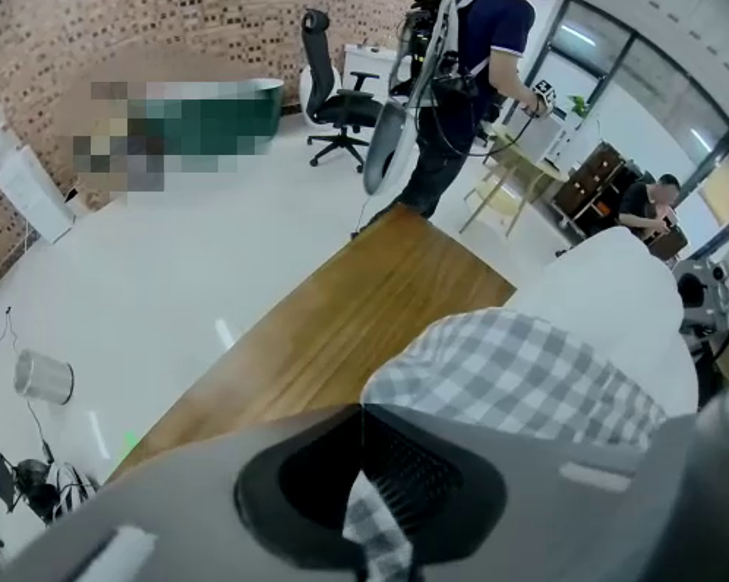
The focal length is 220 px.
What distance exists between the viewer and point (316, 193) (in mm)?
1434

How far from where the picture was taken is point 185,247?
1095mm

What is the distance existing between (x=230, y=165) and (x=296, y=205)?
0.725 meters

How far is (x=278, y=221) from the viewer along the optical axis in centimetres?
128.3

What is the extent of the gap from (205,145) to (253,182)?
80.0cm

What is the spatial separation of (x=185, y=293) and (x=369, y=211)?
1.214 metres

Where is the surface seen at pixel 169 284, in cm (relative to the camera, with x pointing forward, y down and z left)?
(98.8, -4.4, 107.9)

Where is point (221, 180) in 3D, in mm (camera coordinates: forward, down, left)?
(1357, -813, 1035)

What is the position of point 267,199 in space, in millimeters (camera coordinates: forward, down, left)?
(1344, -611, 643)

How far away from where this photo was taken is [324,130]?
1.811m

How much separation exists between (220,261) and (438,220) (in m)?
1.436

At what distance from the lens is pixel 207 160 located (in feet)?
4.672

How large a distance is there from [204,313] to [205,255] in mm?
363

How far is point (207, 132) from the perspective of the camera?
139.9 cm

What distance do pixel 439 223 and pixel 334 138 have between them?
3.628 ft

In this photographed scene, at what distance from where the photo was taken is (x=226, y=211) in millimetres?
1252

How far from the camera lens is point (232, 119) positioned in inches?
56.57

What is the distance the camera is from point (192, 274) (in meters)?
1.040
